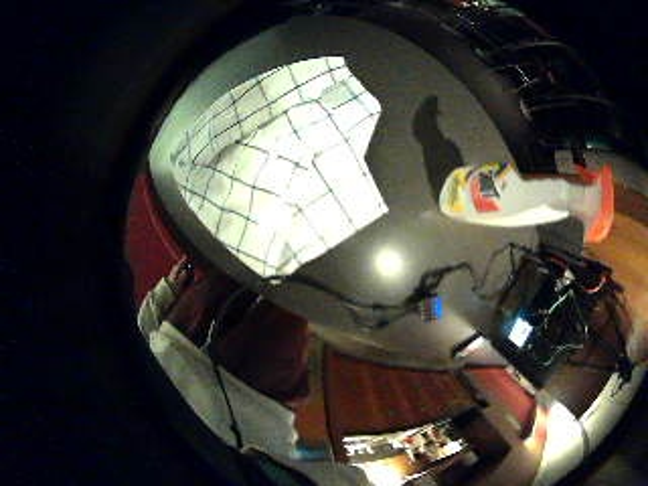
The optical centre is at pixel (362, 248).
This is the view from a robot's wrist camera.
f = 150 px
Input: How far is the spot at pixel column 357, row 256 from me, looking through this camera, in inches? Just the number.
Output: 11.5
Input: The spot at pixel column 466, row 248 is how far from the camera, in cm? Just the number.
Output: 32.4
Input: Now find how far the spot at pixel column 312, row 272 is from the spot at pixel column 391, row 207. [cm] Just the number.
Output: 19.4
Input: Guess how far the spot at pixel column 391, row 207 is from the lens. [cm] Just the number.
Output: 27.0
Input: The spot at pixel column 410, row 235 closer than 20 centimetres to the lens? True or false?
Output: False
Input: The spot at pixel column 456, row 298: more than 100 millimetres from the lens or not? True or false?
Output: True
